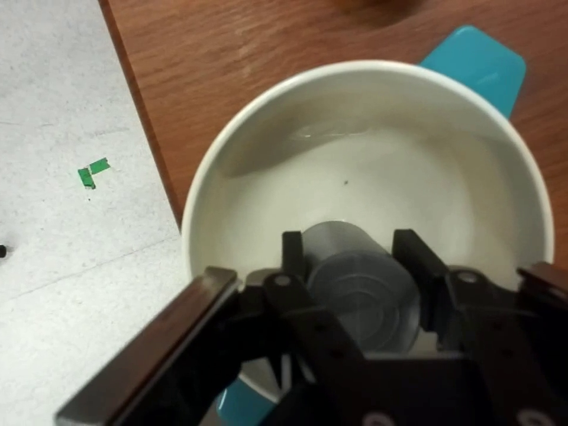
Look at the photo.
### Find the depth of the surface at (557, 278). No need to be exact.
The surface at (557, 278) sits 12 centimetres from the camera.

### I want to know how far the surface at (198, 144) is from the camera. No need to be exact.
The camera sees the surface at (198, 144) at a depth of 20 centimetres.

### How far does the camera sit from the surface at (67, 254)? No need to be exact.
The surface at (67, 254) sits 95 centimetres from the camera.

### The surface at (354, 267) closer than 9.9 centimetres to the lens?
no

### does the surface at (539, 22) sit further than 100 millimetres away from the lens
yes

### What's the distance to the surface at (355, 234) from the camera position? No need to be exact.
Seen from the camera, the surface at (355, 234) lies at a depth of 17 centimetres.

